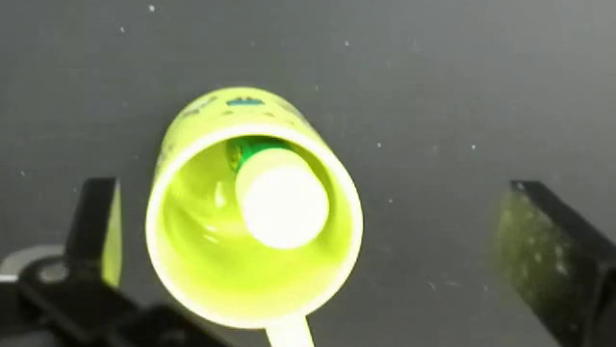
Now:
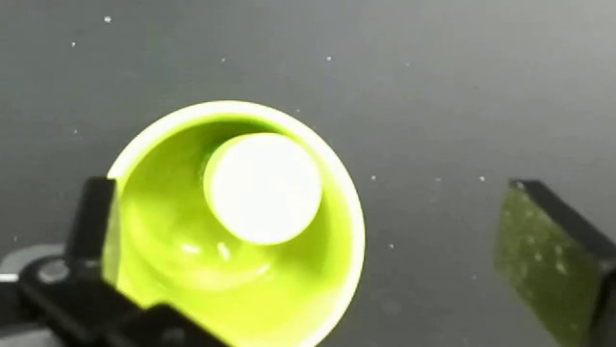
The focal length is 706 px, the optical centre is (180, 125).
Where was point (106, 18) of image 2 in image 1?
[151, 6]
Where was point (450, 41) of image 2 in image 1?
[459, 29]
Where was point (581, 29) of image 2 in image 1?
[580, 19]
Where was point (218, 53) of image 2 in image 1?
[250, 38]
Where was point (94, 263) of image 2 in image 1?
on the gripper
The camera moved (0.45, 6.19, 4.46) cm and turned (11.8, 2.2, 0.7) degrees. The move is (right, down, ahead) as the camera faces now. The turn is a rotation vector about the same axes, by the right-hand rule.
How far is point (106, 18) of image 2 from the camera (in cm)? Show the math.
In image 1: (151, 6)
Lens distortion: small
With the camera's turn undone = (151, 6) rotated by (-11.8, -2.2, -0.7) degrees = (124, 153)
Disparity in y = 153 - 18 = 135 px
Pixels from centre = 153 - 125 = 28 px
Depth = (focal length · move down - pixels from centre · move ahead) / disparity = (706 · 6.19 - 28 · 4.46) / 135 = (4370.14 - 124.88) / 135 = 4245.26 / 135 = 31.4 cm
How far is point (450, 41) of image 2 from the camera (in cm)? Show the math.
In image 1: (459, 29)
Lens distortion: small
With the camera's turn undone = (459, 29) rotated by (-11.8, -2.2, -0.7) degrees = (426, 172)
Disparity in y = 172 - 41 = 131 px
Pixels from centre = 172 - 125 = 47 px
Depth = (focal length · move down - pixels from centre · move ahead) / disparity = (706 · 6.19 - 47 · 4.46) / 131 = (4370.14 - 209.62) / 131 = 4160.52 / 131 = 31.8 cm
